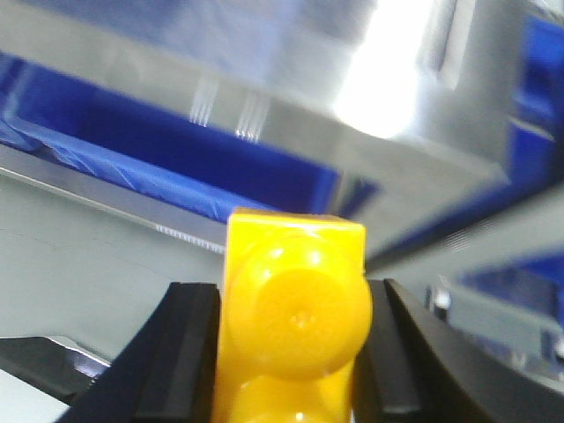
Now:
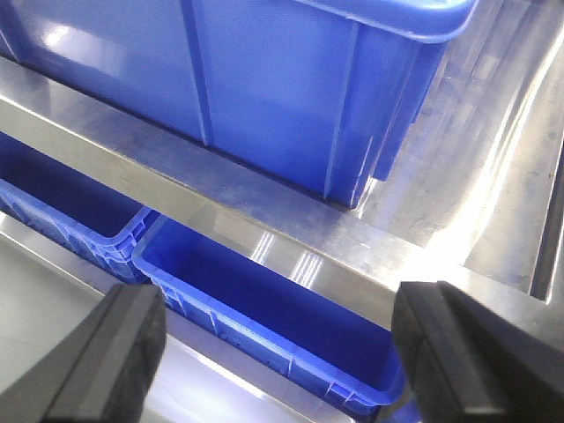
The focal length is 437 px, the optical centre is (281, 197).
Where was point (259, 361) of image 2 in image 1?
[184, 210]
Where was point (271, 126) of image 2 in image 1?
out of view
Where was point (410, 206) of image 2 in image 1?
out of view
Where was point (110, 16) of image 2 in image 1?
out of view
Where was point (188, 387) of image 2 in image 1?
[127, 246]
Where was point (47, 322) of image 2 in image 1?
out of view
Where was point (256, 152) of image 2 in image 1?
out of view
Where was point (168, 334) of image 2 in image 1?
[82, 198]
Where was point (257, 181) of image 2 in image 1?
out of view
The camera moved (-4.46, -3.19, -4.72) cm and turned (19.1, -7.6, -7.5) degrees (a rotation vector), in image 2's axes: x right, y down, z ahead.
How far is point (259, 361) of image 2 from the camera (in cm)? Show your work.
Match in image 1: (184, 210)
Lens distortion: small
Without the rotation = (184, 210) rotated by (-19.1, 7.6, 7.5) degrees = (229, 351)
Disparity in x = 229 − 259 = -30 px
Pixels from centre = 229 − 281 = -52 px
Depth = (focal length × move right − pixels from centre × move ahead) ÷ disparity = (437 × (-4.46) − (-52) × (-4.72)) ÷ (-30) = (-1949.02 − 245.44) ÷ (-30) = -2194.46 ÷ (-30) = 73.1 cm
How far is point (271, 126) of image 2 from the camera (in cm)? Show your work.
Match in image 1: out of view, so can't triangulate
Depth by eye ≈ 28.9 cm
